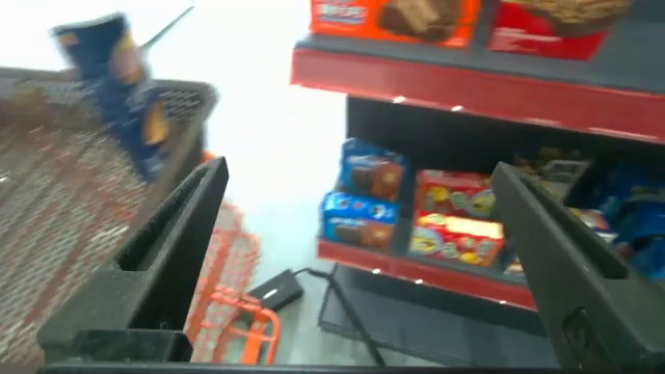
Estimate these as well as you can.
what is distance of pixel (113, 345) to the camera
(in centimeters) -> About 6.2 cm
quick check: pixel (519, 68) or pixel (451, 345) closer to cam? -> Pixel (519, 68)
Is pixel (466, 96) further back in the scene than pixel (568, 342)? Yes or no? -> Yes
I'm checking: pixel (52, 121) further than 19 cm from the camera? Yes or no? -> Yes
